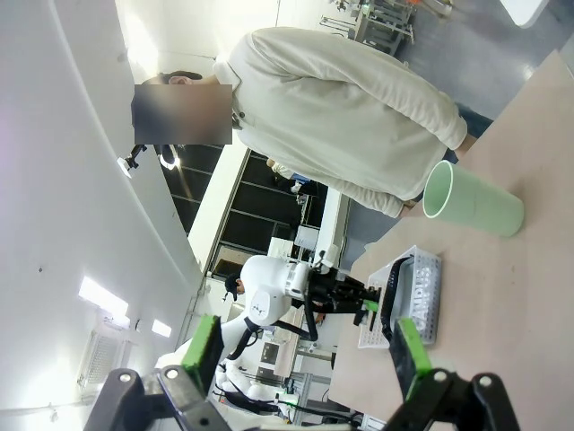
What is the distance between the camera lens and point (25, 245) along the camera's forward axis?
1.456m

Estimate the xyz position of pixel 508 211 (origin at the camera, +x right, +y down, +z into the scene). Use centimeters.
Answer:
(33.3, -1.6, 41.0)

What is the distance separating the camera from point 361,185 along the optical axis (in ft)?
3.099

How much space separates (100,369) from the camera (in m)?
2.479

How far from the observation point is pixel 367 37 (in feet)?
12.290

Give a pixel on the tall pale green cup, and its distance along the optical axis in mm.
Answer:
(471, 206), 405 mm

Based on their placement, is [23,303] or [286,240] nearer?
[23,303]

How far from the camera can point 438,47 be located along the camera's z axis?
2.599 m

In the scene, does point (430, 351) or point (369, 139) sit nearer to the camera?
point (430, 351)

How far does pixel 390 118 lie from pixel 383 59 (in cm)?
15.0

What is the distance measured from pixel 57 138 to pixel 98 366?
204.4 cm

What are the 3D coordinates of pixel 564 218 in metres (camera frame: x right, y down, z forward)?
(0.372, -0.004, 0.323)

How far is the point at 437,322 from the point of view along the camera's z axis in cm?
59.8

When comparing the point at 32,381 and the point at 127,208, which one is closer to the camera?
the point at 32,381

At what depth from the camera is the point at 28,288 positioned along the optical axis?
1.502 metres

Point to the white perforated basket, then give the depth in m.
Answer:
[421, 301], 0.613 m

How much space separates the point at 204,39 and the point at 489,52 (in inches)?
134.23

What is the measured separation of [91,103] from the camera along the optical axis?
178.5 centimetres

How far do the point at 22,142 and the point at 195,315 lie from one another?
14.458 feet
